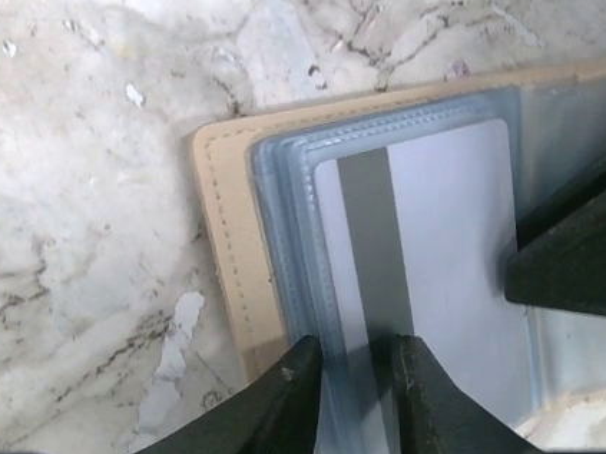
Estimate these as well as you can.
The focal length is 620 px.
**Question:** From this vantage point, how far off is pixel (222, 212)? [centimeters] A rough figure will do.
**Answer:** 15 centimeters

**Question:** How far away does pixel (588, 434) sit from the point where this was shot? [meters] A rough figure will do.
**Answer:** 0.19 meters

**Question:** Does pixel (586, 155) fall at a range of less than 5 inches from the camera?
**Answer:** no

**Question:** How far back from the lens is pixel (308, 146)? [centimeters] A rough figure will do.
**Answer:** 14 centimeters

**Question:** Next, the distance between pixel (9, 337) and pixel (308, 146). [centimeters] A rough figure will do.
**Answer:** 8 centimeters

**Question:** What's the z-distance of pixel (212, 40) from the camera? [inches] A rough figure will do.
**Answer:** 6 inches

